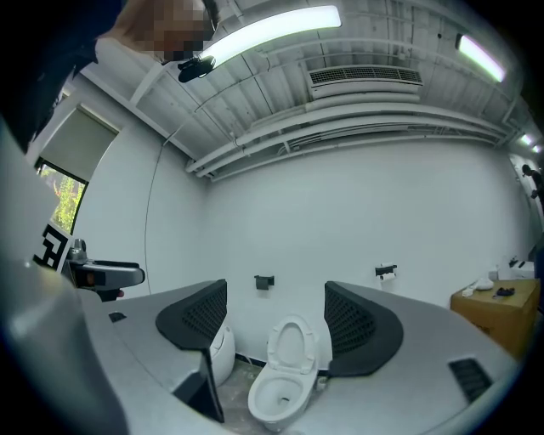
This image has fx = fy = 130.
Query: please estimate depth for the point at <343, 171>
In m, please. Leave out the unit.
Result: 1.276
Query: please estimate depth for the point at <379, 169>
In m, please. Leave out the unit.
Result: 1.118
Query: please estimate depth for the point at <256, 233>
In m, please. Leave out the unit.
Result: 1.460
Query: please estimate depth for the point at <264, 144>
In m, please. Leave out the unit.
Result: 1.363
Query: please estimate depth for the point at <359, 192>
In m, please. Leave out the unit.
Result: 1.148
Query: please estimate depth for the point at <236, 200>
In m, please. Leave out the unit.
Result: 1.733
